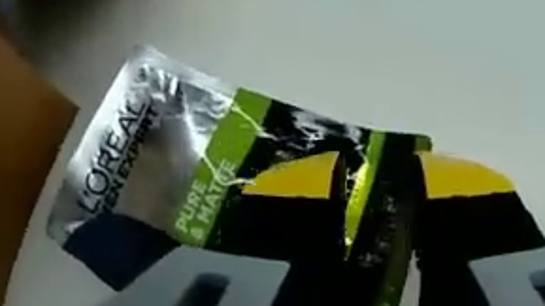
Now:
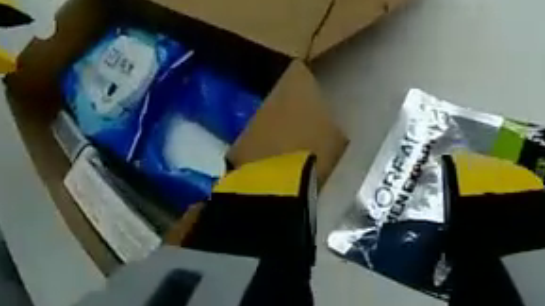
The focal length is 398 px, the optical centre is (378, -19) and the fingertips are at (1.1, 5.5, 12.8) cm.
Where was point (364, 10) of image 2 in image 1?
out of view
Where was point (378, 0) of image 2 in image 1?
out of view
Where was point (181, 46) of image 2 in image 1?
out of view
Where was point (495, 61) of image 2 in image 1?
[245, 3]
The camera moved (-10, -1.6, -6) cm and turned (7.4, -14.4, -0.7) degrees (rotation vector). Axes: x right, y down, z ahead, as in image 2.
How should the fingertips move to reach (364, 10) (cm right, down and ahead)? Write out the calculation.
Match in image 1: out of view, so can't triangulate
Estimated depth ≈ 23.1 cm
Right of the camera = (x - centre x) × depth / focal length = (364 - 378) × 23.1 / 398 = -0.8 cm
Down from the camera = (y - centre y) × depth / focal length = (10 - (-19)) × 23.1 / 398 = 1.7 cm
From the fingertips = (right, down, depth) - fingertips = (-0.8, 1.7, 23.1) - (1.1, 5.5, 12.8) = (-1.9, -3.8, 10.3) cm
Would the fingertips close on that exact spot? no
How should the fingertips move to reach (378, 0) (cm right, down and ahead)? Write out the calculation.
Match in image 1: out of view, so can't triangulate
Estimated depth ≈ 24.2 cm
Right of the camera = (x - centre x) × depth / focal length = (378 - 378) × 24.2 / 398 = 0.0 cm
Down from the camera = (y - centre y) × depth / focal length = (0 - (-19)) × 24.2 / 398 = 1.2 cm
From the fingertips = (right, down, depth) - fingertips = (0.0, 1.2, 24.2) - (1.1, 5.5, 12.8) = (-1.1, -4.3, 11.4) cm
Would the fingertips close on that exact spot? no
